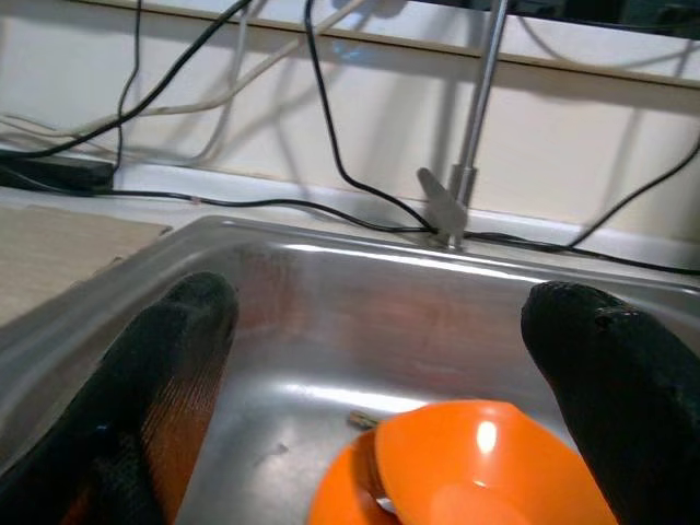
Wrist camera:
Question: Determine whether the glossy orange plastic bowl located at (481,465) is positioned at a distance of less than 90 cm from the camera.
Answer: yep

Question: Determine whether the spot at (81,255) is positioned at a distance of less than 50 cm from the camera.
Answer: yep

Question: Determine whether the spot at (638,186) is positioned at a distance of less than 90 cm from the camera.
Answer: yep

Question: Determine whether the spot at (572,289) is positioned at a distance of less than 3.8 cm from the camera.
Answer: nope

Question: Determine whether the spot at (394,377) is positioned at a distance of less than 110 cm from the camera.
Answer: yep

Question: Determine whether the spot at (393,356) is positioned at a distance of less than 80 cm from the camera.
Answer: yep

